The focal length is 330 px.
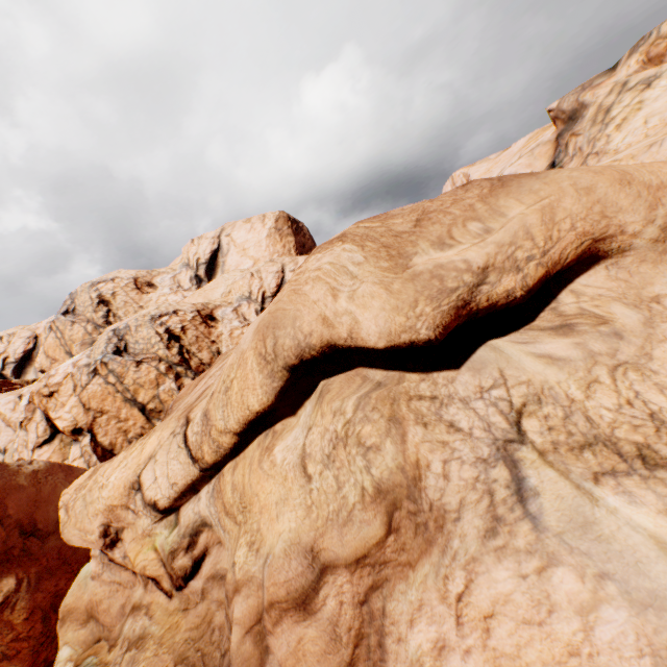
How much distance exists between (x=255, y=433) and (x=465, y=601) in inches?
229

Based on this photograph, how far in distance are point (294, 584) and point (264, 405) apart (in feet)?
12.3

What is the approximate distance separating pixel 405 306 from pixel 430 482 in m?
3.34

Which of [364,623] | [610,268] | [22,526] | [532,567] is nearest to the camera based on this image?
[532,567]

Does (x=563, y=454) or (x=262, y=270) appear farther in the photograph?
(x=262, y=270)

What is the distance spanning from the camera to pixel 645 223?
6430 mm

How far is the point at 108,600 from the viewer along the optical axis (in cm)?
1105

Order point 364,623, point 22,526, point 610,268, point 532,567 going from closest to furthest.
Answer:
point 532,567
point 364,623
point 610,268
point 22,526

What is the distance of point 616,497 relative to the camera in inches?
176

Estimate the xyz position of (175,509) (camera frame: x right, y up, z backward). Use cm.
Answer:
(-476, -530, -1006)

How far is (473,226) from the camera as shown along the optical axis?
7332mm

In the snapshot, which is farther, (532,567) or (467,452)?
(467,452)

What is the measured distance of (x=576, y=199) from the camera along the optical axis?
667 centimetres

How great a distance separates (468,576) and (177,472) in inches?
321

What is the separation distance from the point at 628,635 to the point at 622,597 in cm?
36

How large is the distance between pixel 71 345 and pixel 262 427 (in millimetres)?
86051

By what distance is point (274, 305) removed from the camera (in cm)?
857

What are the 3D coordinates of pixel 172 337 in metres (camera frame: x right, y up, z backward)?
(-18.65, -0.42, -38.62)

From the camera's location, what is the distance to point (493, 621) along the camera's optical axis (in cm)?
445

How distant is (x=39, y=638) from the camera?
1409 centimetres

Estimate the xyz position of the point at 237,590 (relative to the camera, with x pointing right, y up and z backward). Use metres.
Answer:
(-2.28, -6.09, -7.90)

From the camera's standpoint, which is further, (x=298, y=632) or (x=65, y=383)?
(x=65, y=383)

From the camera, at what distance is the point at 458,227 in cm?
759
